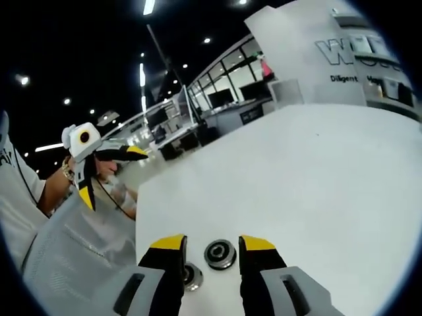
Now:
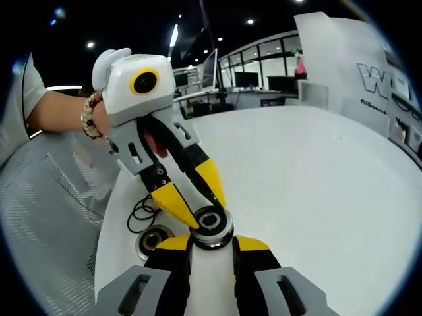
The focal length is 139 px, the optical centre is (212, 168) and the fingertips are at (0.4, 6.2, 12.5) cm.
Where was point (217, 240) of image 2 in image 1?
[226, 262]
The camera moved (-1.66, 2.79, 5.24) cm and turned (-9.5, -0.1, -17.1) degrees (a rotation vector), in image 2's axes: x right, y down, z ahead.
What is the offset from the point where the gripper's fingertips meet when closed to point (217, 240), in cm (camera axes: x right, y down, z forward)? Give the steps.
Same point in image 1: (226, 262)
Lens distortion: too large to triangulate
Depth ~ 10.9 cm
Right of the camera ~ 0.4 cm
Down from the camera ~ 6.2 cm
Offset = (right, down, depth) - fingertips = (0.4, 6.2, 10.9) - (0.4, 6.2, 12.5) = (0.0, 0.0, -1.6) cm
Between the fingers? yes
